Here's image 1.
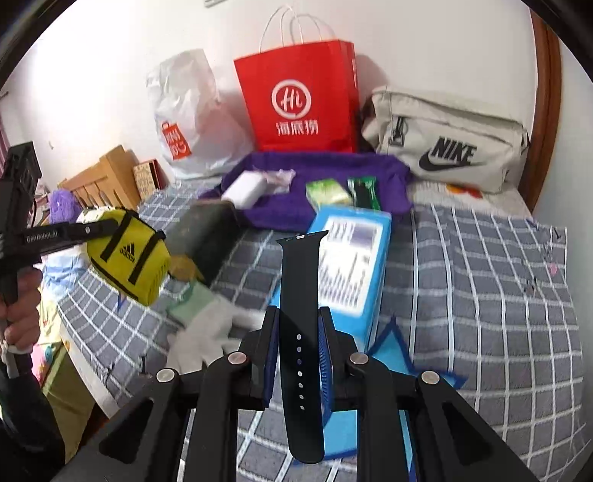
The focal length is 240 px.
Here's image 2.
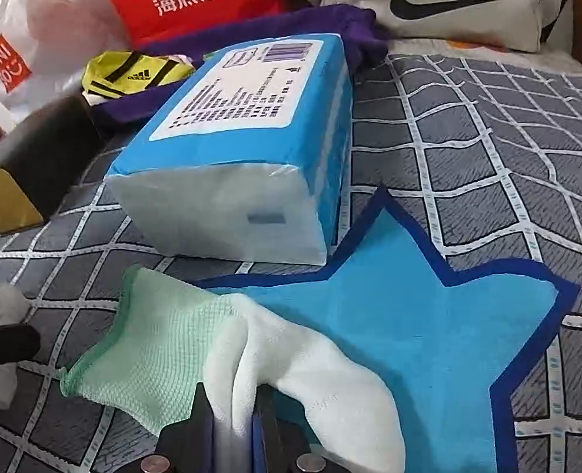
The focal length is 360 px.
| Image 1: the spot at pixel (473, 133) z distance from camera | 12.2 inches |
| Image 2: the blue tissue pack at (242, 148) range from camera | 5.0 inches |
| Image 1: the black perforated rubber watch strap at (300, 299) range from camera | 4.4 inches |
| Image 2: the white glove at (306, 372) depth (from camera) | 4.1 inches |
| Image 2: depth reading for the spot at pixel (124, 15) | 16.7 inches |
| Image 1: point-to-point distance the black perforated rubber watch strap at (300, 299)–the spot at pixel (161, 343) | 9.5 inches |
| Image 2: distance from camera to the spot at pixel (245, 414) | 3.5 inches |
